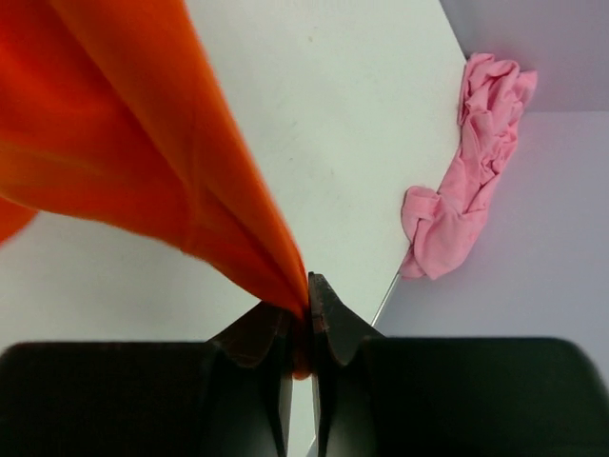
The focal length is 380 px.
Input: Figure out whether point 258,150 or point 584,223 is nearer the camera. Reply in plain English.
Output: The nearer one is point 258,150.
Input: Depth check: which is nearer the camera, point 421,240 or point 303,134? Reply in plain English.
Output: Point 303,134 sits closer.
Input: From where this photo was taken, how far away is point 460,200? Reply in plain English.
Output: Roughly 49.6 cm from the viewpoint.
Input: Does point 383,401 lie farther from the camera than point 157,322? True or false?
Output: False
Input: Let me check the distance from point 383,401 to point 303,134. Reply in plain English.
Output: Just about 31.9 cm.
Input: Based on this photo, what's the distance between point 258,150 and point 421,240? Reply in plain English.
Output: My estimate is 25.6 cm.
